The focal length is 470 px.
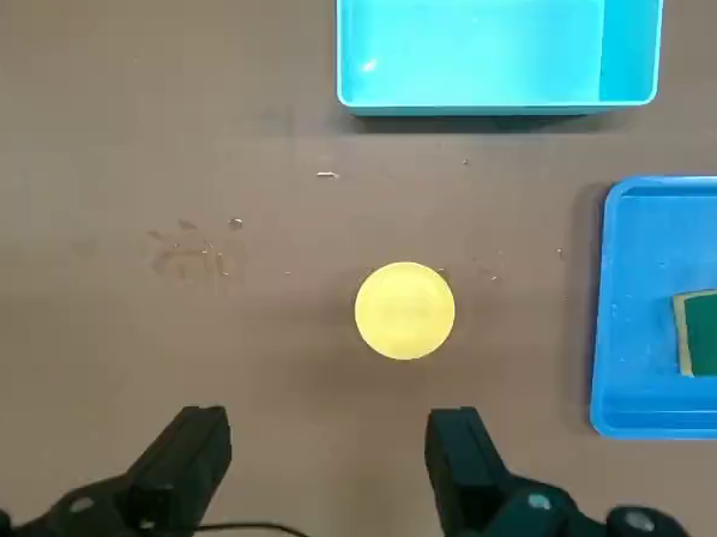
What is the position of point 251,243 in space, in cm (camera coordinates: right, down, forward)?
(-13.6, -3.1, 59.1)

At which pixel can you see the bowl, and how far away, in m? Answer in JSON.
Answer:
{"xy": [405, 311], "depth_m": 0.559}

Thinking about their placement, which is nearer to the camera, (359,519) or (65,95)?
(65,95)

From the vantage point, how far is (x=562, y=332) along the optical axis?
0.599 meters

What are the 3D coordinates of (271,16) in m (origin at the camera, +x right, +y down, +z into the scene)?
(-0.104, -0.302, 0.554)

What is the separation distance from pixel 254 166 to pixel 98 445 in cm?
44.0

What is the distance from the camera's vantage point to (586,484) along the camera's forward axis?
627 mm

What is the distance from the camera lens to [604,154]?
1.862 feet

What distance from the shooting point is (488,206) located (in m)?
0.579

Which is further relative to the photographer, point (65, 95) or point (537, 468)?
point (537, 468)

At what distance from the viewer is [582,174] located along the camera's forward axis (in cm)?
57.1

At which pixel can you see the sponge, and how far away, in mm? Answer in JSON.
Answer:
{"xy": [708, 332], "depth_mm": 562}

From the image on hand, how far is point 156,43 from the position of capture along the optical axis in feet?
1.839

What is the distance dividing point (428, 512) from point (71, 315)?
551 mm

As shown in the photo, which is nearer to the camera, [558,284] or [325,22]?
[325,22]

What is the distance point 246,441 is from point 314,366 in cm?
14.4

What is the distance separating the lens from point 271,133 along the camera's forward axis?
0.572 m

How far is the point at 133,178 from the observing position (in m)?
0.583

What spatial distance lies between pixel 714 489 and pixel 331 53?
0.768 m
